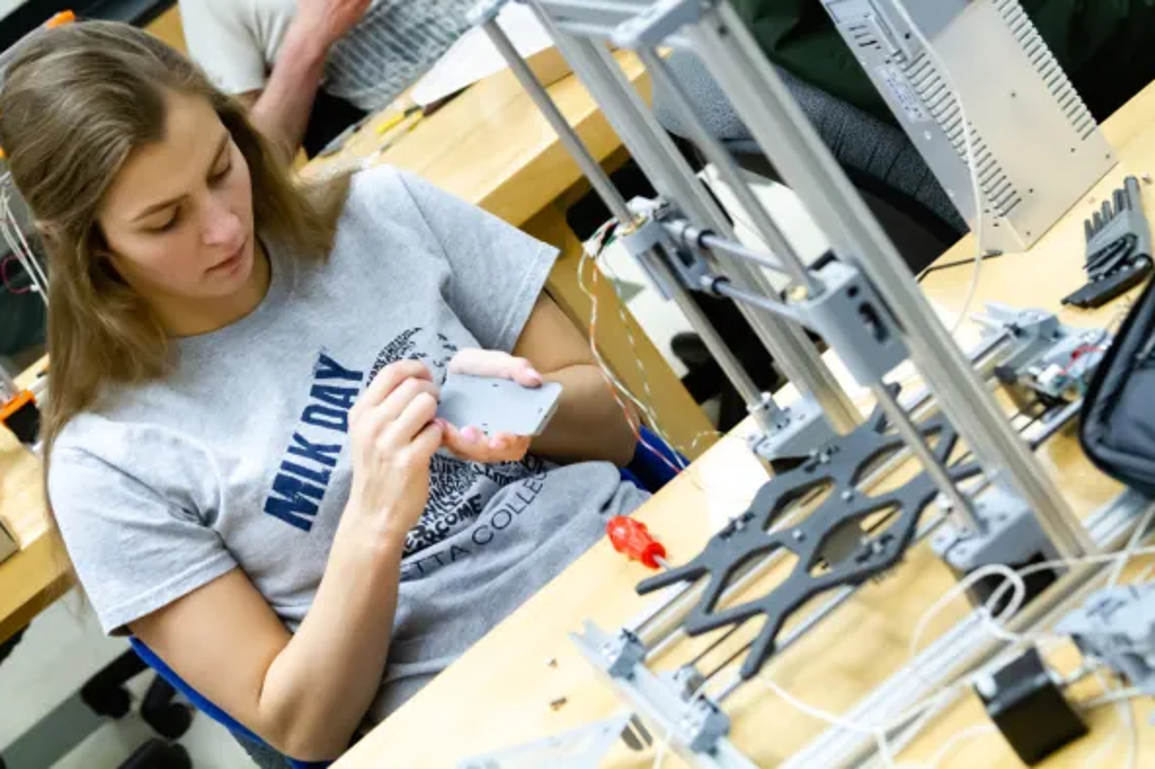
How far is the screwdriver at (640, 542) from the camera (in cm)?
110.4
